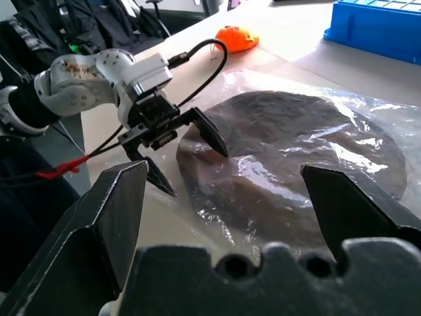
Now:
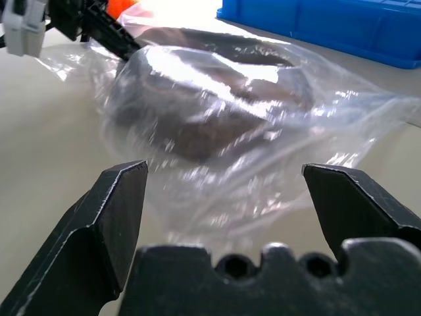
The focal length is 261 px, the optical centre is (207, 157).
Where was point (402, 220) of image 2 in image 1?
on the gripper
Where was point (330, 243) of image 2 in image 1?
on the gripper
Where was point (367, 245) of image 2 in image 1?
on the gripper
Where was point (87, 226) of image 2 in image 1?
on the gripper
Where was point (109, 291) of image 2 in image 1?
on the gripper
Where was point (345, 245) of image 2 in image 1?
on the gripper
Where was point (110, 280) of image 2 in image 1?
on the gripper
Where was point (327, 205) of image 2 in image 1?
on the gripper
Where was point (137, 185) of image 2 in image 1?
on the gripper
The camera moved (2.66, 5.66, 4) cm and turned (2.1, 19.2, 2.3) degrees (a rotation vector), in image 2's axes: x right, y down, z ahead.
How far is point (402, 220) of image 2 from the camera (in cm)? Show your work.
Same point in image 1: it moves with the camera, so can't triangulate
Depth ≈ 5.8 cm
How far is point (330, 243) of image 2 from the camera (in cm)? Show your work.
Same point in image 1: it moves with the camera, so can't triangulate
Depth ≈ 8.2 cm
